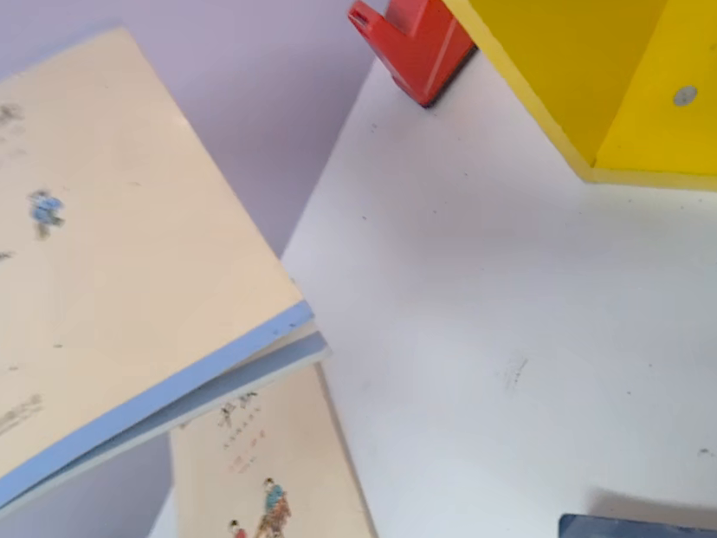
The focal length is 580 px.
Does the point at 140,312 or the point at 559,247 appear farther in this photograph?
the point at 559,247

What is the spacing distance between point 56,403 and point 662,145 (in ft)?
0.84

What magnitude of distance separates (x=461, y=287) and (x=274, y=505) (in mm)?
176

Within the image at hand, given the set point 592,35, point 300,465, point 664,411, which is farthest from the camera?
point 300,465

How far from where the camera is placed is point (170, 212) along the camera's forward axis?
0.20 m

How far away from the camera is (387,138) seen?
458mm

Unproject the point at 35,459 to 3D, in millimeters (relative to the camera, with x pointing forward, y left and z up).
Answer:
(147, 79, -45)

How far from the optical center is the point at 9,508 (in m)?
0.14

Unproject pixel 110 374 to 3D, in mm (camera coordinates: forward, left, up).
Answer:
(158, 65, -27)

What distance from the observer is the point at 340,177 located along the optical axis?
483 millimetres

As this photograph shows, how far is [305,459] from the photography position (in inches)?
14.21

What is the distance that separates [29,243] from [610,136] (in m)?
0.25

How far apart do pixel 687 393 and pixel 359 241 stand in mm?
254

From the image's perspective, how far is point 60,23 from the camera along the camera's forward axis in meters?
0.45

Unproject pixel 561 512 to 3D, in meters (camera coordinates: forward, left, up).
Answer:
(0.227, -0.086, -0.095)

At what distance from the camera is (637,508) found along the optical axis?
0.21 metres

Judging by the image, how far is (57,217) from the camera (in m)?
0.21

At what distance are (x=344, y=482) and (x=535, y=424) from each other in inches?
4.90

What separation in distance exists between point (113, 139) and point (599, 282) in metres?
0.21

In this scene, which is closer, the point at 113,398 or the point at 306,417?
the point at 113,398

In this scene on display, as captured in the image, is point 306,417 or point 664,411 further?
point 306,417

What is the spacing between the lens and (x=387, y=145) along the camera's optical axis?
1.487ft

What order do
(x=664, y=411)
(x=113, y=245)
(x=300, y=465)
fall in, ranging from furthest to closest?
(x=300, y=465)
(x=664, y=411)
(x=113, y=245)
